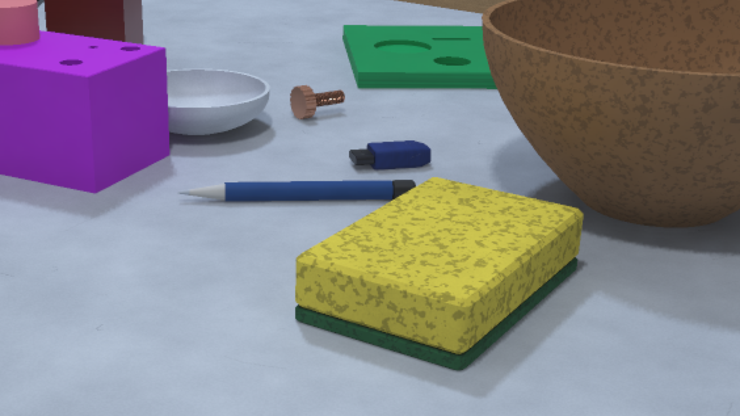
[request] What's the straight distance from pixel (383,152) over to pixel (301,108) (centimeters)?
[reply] 9.6 cm
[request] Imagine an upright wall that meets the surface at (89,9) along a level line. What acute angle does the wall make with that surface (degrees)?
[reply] 0 degrees
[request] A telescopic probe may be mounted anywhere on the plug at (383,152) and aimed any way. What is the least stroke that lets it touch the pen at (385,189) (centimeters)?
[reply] 3.5 cm
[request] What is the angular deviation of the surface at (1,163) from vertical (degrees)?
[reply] 0 degrees
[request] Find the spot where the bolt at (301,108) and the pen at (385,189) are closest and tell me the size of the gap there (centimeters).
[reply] 12.1 cm
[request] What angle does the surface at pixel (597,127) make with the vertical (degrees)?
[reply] 27 degrees
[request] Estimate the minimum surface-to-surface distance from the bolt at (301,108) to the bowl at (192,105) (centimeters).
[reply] 1.8 cm
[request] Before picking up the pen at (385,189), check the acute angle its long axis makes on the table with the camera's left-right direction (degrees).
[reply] 8 degrees
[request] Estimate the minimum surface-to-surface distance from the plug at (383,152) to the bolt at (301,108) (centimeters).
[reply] 7.3 cm
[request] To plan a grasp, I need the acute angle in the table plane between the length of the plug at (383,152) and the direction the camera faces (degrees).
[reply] 73 degrees
